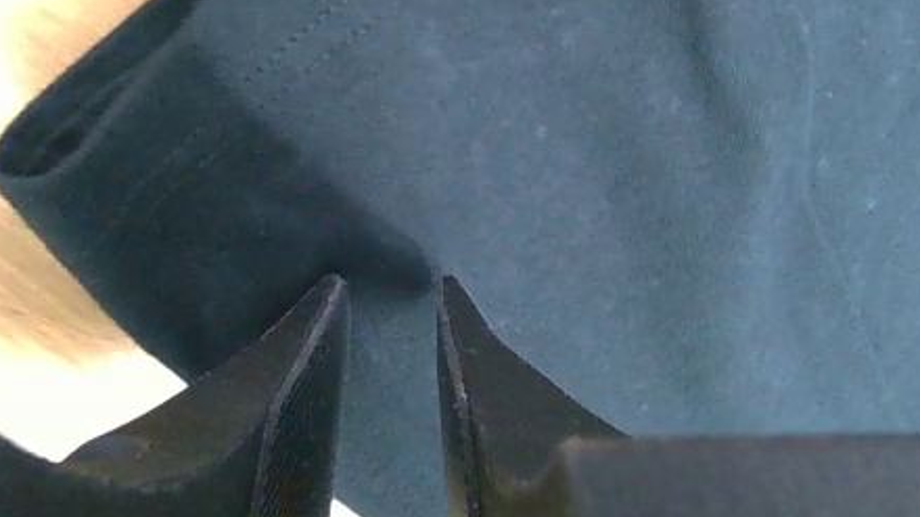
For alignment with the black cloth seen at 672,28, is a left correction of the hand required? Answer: no
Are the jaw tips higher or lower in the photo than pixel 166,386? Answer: higher
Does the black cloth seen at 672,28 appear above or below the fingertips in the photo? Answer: above
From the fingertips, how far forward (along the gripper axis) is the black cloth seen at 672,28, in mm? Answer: about 45 millimetres
